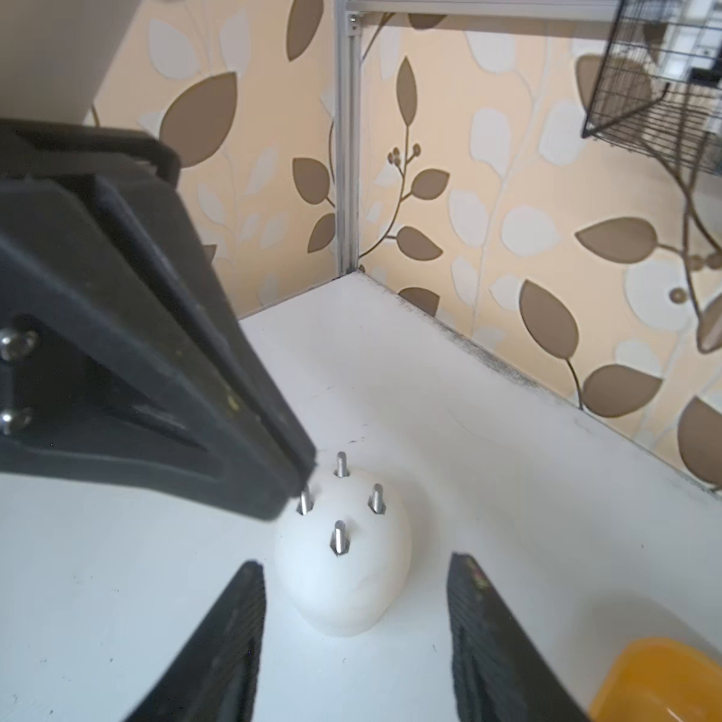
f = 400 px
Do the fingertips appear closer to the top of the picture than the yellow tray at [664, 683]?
Yes.
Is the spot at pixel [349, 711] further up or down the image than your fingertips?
Down.
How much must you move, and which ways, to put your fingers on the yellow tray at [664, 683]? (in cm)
23.9 cm to the right, 26.4 cm down and 11.2 cm forward.
